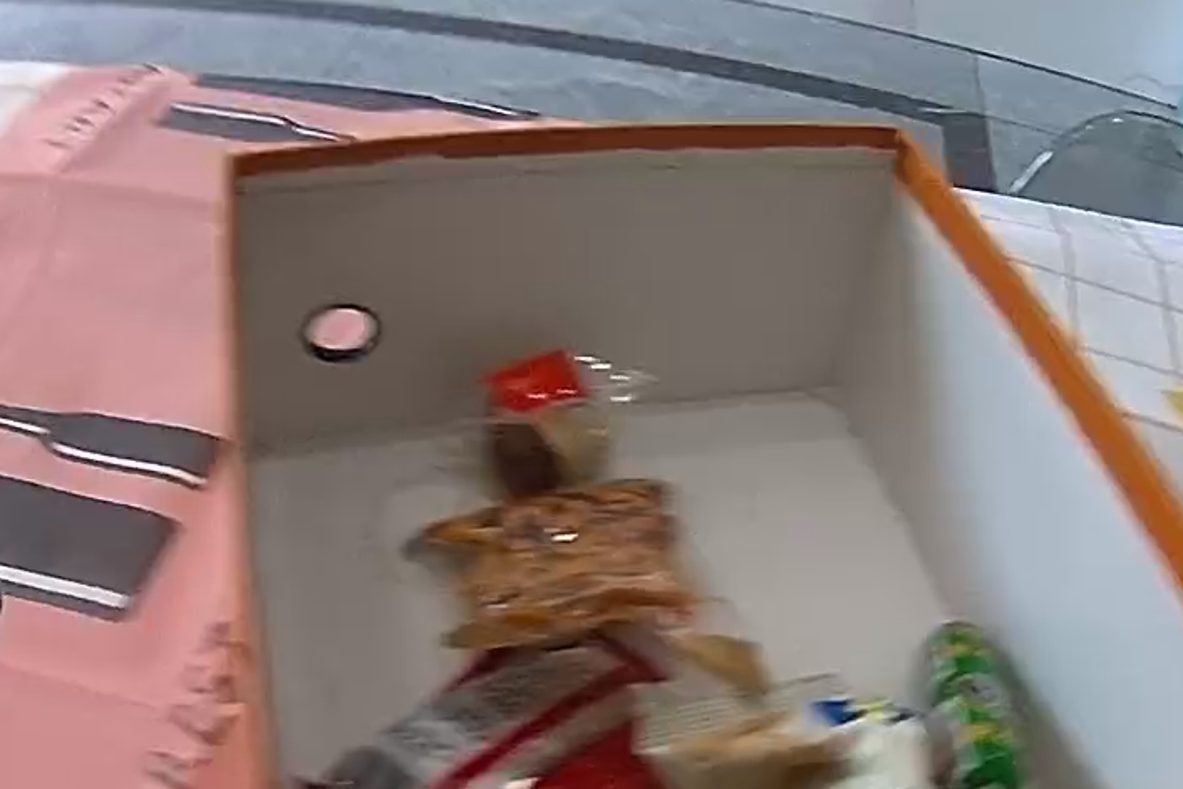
the bagged snack at x=552, y=568 grasp width	0.06 m.
camera depth of the bagged snack at x=552, y=568	0.36 m.
